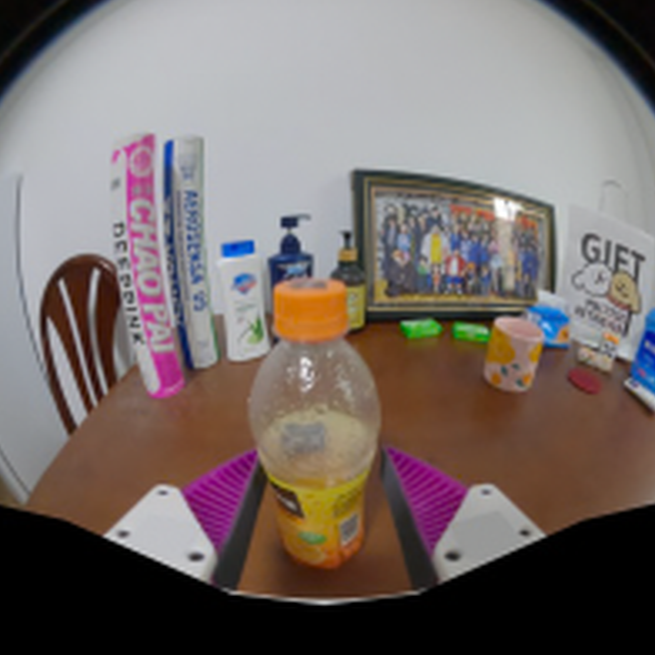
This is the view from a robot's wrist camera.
[request] Please tell me the depth of the bottle at (x=315, y=446) as seen from the camera.
[reply] 11.5 cm.
[request] How much farther from the camera is the spot at (x=168, y=325) than the spot at (x=118, y=232)?
[reply] Roughly 8.3 cm farther from the camera.
[request] Seen from the camera, which is farther off, the small cup at (x=512, y=355) or the spot at (x=258, y=232)?
[reply] The spot at (x=258, y=232) lies farther out.
[request] Between the small cup at (x=512, y=355) and the bottle at (x=315, y=446), how far is it?
[reply] Estimated: 38.3 cm.
